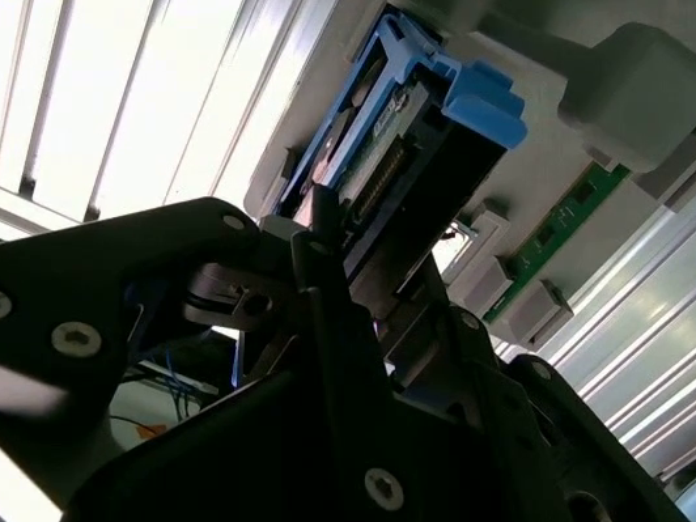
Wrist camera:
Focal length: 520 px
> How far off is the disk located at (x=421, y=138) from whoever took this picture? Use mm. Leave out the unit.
125
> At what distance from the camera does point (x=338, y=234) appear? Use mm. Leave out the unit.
129
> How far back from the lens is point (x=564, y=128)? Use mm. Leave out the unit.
276
